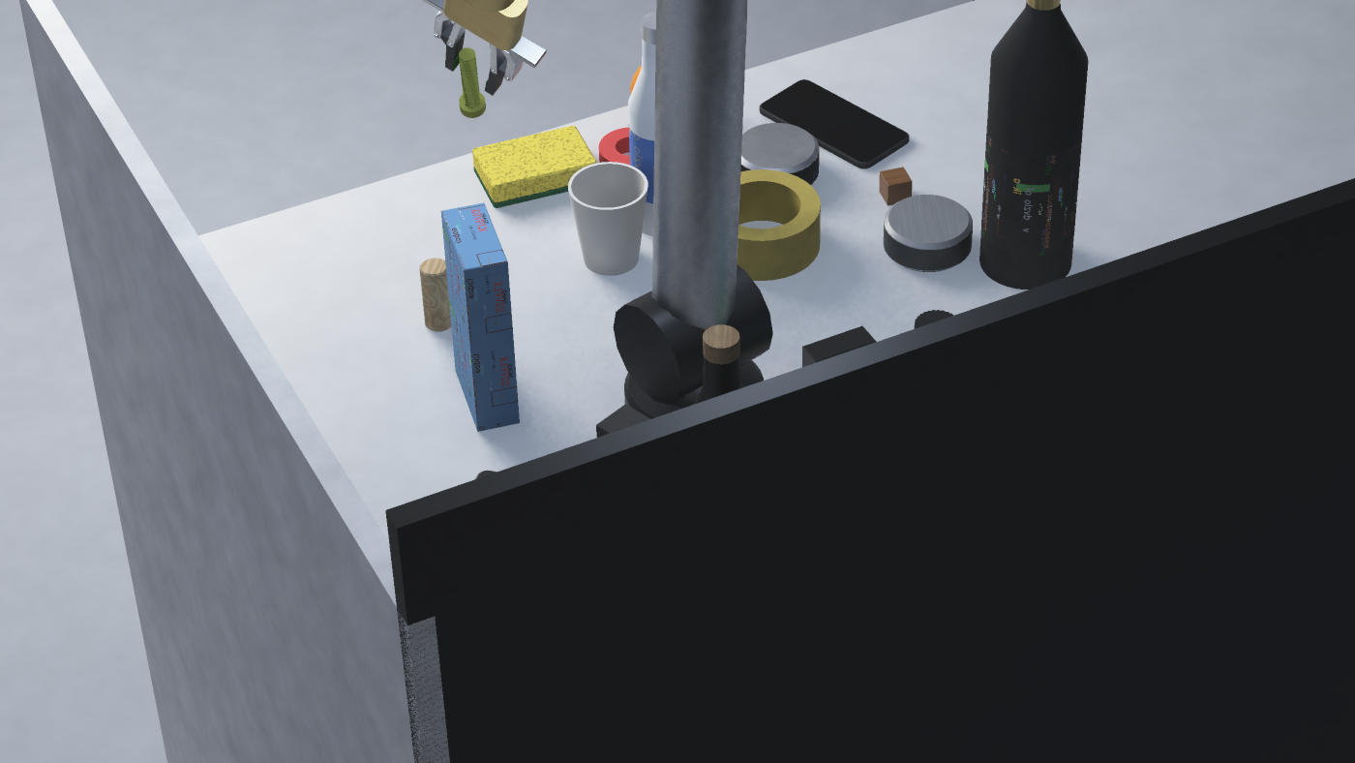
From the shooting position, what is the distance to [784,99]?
3055mm

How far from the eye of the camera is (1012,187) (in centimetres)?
275.1

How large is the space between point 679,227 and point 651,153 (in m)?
0.33

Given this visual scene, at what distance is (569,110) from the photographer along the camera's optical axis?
168.30 inches

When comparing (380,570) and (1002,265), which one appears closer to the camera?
(380,570)

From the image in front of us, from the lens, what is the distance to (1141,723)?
251.6cm

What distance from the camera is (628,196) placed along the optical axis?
9.363 feet

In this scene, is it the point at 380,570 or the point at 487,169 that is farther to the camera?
the point at 487,169

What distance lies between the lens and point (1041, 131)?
106.41 inches

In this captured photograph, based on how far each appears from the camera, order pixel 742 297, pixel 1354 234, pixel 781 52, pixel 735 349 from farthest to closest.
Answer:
pixel 781 52 > pixel 742 297 > pixel 735 349 > pixel 1354 234

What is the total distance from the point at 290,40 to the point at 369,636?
239.2 cm

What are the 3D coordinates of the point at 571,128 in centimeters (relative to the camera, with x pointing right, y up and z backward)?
(-10.6, 25.4, -299.1)

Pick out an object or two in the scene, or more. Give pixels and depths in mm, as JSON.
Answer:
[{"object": "sponge", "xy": [530, 166], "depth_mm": 2943}, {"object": "cylinder", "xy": [435, 294], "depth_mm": 2762}]

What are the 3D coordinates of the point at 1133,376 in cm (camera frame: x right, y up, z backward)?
(34.3, 0.4, -224.1)

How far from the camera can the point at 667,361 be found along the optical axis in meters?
2.59

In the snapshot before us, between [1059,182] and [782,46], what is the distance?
1681 millimetres

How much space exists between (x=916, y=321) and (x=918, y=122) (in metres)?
0.35

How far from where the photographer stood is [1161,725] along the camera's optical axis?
8.307 feet
